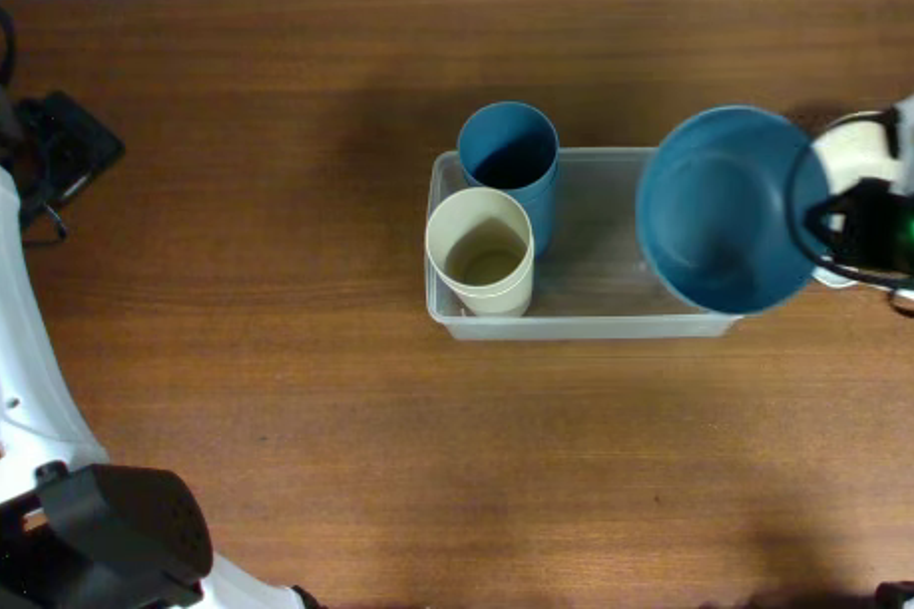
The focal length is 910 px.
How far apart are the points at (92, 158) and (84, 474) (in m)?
0.32
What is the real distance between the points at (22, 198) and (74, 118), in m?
0.10
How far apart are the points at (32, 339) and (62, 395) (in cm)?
3.1
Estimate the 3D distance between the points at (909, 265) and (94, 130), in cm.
60.5
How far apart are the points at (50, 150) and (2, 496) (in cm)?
31.5
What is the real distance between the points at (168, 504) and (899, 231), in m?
0.50
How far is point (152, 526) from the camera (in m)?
0.44
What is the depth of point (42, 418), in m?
0.42
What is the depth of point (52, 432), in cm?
42.0
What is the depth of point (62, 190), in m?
0.64
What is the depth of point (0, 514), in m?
0.42
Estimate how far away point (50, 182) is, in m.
0.63
